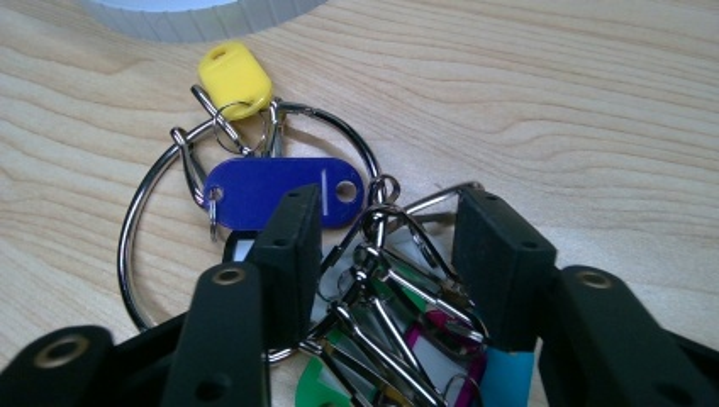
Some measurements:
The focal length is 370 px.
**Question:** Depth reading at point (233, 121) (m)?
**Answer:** 0.134m

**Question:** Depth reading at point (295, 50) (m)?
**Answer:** 0.149m

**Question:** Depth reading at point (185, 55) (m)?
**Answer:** 0.153m

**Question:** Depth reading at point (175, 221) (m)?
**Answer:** 0.123m

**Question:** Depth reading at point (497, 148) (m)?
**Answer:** 0.124m

